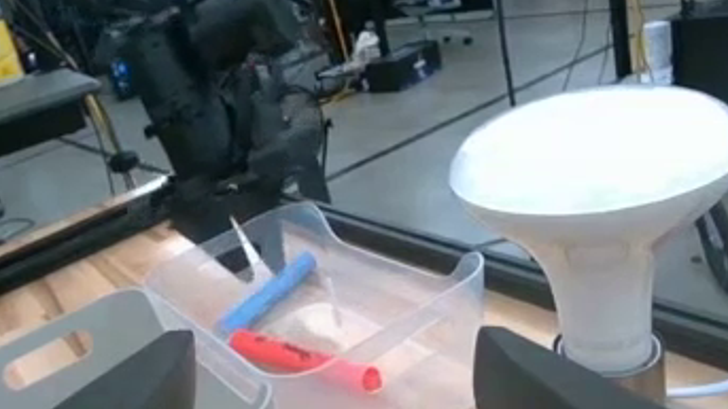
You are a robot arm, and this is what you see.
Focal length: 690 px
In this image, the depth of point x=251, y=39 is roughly 48.2 cm.
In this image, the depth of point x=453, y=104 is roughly 354.1 cm.
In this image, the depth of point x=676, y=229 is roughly 24.2 cm.
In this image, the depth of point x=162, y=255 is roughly 70.9 cm.
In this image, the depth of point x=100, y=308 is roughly 42.1 cm.
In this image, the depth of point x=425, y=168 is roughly 284.2 cm.
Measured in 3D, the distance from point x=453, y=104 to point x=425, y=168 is 80.5 cm.
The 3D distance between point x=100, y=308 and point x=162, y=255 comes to 29.2 cm.
